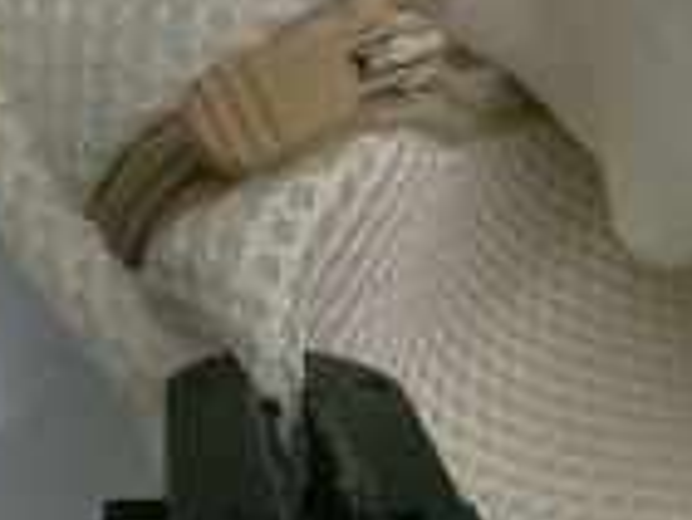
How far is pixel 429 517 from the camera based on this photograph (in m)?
0.079

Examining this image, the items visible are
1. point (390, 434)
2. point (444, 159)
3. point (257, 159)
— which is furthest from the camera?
point (444, 159)

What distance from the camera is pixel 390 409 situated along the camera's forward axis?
9.5 centimetres

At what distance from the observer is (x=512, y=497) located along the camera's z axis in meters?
0.158

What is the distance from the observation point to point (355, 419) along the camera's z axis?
0.304 feet

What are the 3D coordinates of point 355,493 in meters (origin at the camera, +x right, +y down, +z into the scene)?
(0.001, 0.018, 0.081)

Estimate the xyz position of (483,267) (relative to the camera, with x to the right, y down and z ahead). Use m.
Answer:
(0.020, 0.002, 0.170)

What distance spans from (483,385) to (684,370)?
0.120 feet

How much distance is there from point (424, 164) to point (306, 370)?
57mm

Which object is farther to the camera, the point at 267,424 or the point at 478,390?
the point at 478,390

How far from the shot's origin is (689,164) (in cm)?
17.3

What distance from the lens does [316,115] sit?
4.93 inches

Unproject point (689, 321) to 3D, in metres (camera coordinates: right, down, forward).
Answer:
(0.055, 0.011, 0.184)

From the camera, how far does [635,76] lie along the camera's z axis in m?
0.173

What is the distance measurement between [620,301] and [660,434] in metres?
0.022

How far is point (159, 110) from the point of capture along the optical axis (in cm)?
13.5

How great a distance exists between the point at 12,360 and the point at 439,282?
0.064 meters

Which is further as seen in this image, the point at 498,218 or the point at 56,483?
the point at 498,218

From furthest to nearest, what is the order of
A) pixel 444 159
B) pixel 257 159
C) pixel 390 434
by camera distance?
pixel 444 159, pixel 257 159, pixel 390 434

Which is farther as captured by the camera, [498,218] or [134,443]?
[498,218]

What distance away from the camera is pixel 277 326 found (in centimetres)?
10.9

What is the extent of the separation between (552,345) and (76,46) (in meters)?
0.086

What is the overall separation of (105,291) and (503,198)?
0.080m
